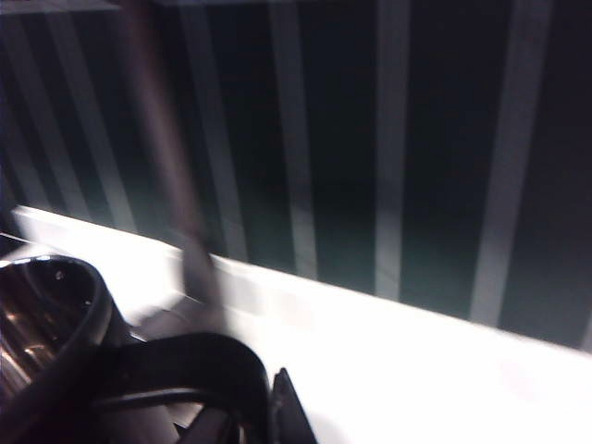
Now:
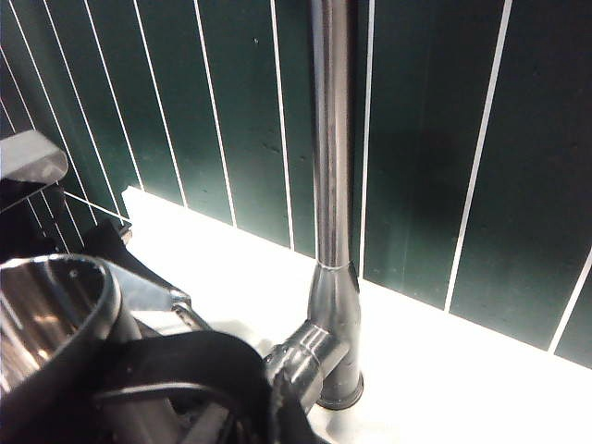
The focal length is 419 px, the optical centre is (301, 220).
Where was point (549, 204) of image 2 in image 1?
[354, 173]
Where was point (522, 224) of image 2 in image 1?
[341, 192]
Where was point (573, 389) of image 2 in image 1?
[406, 331]
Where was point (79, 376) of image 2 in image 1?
on the gripper
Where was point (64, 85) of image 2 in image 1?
out of view
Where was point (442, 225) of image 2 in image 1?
[289, 202]
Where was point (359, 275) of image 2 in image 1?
[238, 261]
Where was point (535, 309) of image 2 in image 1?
[366, 265]
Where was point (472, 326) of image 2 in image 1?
[328, 291]
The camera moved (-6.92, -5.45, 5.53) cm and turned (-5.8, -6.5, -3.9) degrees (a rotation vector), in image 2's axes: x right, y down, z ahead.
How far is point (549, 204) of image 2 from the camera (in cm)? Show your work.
Match in image 1: (354, 173)
Lens distortion: small
Without the rotation = (354, 173) rotated by (5.8, 6.5, 3.9) degrees = (409, 133)
Parallax in x = 409 - 549 = -140 px
Pixels from centre = 409 - 301 = 108 px
Depth = (focal length * move right - pixels from centre * move ahead) / parallax = (419 * (-6.92) - 108 * 5.53) / (-140) = (-2899.48 - 597.24) / (-140) = -3496.72 / (-140) = 25.0 cm
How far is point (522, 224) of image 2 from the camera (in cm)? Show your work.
Match in image 1: (341, 192)
Lens distortion: small
Without the rotation = (341, 192) rotated by (5.8, 6.5, 3.9) degrees = (394, 153)
Parallax in x = 394 - 522 = -128 px
Pixels from centre = 394 - 301 = 93 px
Depth = (focal length * move right - pixels from centre * move ahead) / parallax = (419 * (-6.92) - 93 * 5.53) / (-128) = (-2899.48 - 514.29) / (-128) = -3413.77 / (-128) = 26.7 cm
